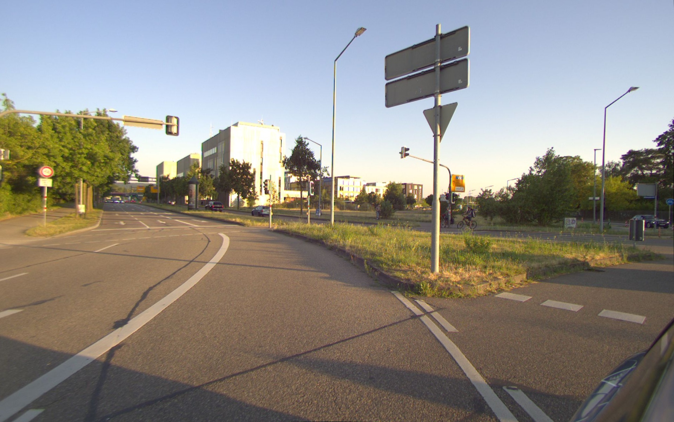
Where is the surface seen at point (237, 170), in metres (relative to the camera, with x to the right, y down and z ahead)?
(-20.38, -7.56, 74.49)

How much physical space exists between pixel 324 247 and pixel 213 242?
4.91 m

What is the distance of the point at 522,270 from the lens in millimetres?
7560

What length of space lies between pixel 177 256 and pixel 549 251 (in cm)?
1127

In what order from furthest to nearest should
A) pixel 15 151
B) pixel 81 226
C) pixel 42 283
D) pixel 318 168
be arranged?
pixel 318 168 > pixel 15 151 > pixel 81 226 > pixel 42 283

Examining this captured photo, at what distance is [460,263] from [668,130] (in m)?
75.0

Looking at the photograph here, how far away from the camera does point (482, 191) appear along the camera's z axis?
68327 mm

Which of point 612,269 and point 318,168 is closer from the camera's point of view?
point 612,269

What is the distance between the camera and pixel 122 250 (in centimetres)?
1204

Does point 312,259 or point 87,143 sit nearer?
point 312,259

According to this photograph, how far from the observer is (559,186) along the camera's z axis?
3417 centimetres

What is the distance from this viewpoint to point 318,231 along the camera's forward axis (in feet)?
54.9

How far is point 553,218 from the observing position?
116 ft

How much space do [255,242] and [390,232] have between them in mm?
6166

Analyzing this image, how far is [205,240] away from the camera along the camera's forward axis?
1496cm

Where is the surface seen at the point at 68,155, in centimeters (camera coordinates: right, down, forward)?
(-2066, -389, 2724)

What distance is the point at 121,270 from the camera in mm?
8428

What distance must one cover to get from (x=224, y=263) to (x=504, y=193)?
110 feet

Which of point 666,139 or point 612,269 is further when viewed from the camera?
point 666,139

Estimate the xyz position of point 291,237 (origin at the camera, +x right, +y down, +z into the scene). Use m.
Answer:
(-1.92, 1.38, 16.42)

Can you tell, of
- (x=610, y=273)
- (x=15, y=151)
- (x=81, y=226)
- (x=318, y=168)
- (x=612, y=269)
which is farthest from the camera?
(x=318, y=168)

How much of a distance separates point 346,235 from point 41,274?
881 centimetres

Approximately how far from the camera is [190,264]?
30.3 ft
